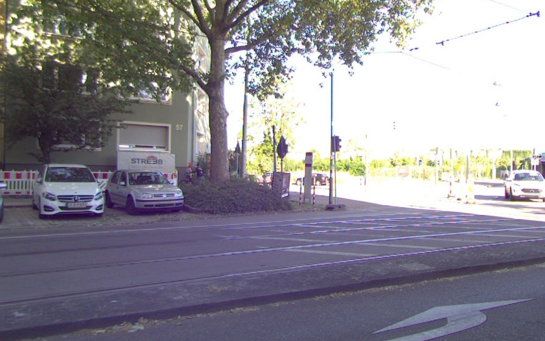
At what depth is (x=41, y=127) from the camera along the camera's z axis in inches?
847

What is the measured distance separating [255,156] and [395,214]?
168ft

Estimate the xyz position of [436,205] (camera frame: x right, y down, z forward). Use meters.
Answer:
(6.61, 1.35, 18.18)

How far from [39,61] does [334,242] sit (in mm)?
22360

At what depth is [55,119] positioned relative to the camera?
69.6 ft

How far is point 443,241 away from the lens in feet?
29.3

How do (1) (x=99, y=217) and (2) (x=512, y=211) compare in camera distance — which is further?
(2) (x=512, y=211)

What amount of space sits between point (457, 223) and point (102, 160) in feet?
67.3

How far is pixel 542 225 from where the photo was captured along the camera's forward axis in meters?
11.6

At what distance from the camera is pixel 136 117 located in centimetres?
2728

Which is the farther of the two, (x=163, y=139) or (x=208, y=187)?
(x=163, y=139)

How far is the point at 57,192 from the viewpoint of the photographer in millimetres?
13537

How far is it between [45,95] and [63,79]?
6.14ft

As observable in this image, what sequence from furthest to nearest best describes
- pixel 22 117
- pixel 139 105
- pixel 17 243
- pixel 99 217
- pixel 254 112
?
pixel 254 112 > pixel 139 105 > pixel 22 117 > pixel 99 217 > pixel 17 243

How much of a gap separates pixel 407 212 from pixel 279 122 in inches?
1836

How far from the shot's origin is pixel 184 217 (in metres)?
13.0

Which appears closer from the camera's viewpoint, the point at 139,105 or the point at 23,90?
the point at 23,90

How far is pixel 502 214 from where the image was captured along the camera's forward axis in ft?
48.1

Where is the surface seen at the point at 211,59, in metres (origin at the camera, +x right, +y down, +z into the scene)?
(-2.49, -4.40, 18.90)

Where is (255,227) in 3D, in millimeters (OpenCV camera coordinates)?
(-381, 1275, 10731)

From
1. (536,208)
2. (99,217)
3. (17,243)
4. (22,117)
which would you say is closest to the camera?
(17,243)

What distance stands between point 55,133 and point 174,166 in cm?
588

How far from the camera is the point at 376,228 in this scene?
1068 cm
